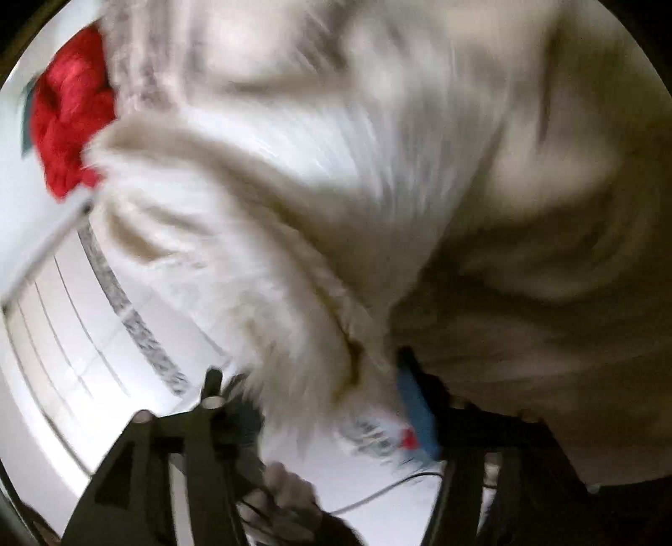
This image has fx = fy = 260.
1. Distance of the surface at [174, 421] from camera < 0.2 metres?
Yes.
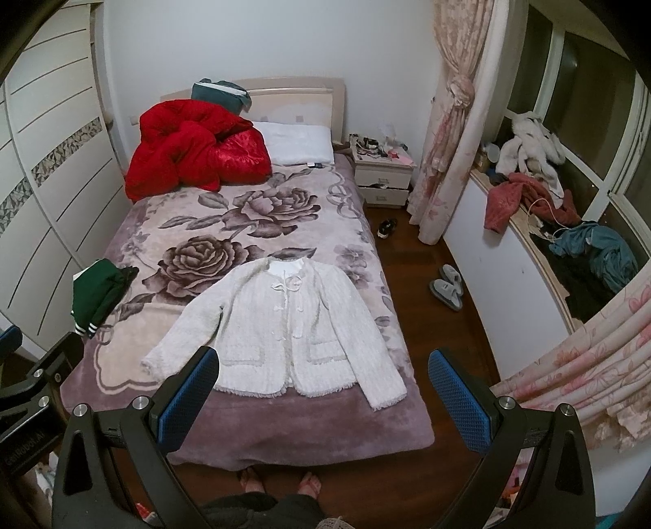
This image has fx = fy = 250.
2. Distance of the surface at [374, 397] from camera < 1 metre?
Yes.
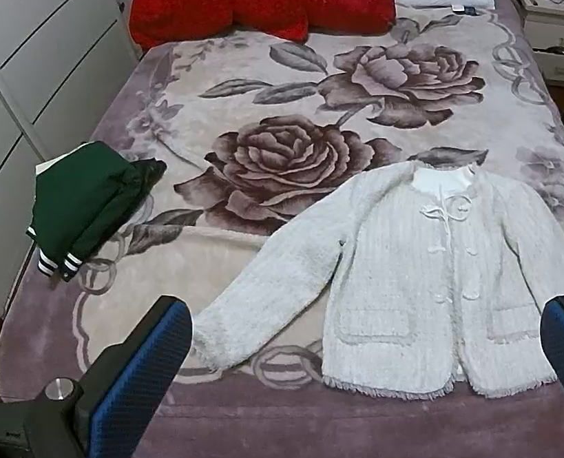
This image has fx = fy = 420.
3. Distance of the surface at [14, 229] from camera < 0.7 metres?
No.
